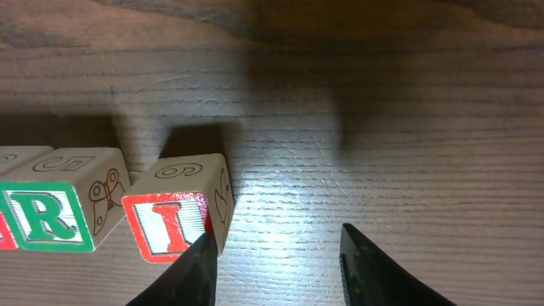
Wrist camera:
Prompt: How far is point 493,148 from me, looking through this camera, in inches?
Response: Somewhere near 4.3 in.

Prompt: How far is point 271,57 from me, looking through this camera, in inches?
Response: Somewhere near 3.9 in.

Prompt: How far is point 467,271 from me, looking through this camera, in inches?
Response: Somewhere near 5.2 in.

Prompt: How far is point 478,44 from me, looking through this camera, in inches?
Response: Somewhere near 3.7 in.

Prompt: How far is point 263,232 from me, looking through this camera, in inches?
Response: Somewhere near 5.1 in.

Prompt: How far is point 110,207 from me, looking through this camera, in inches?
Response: Somewhere near 4.3 in.

